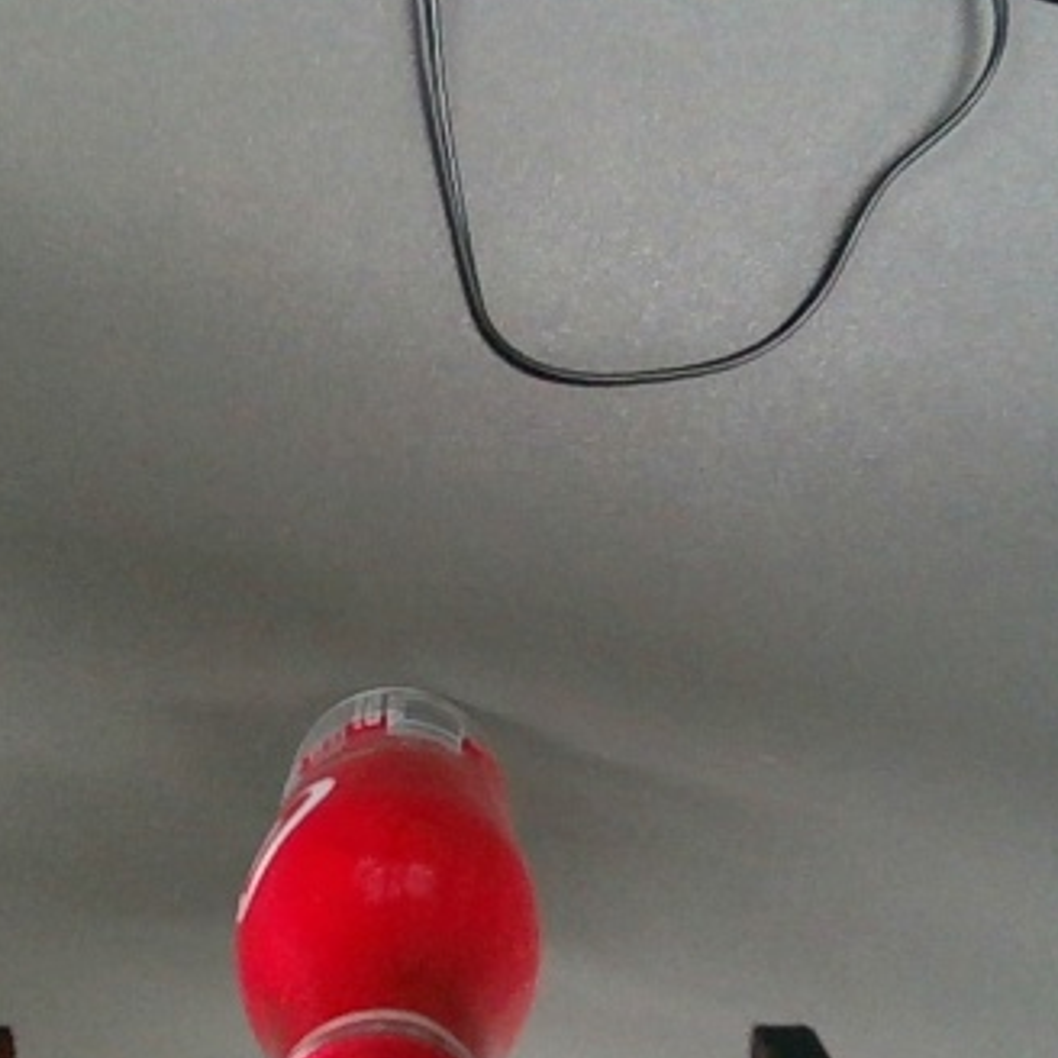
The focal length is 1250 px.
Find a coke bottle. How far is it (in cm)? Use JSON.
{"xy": [385, 911], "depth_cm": 18.1}
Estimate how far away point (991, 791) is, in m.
0.32
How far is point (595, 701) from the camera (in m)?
0.31
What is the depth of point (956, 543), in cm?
30.8
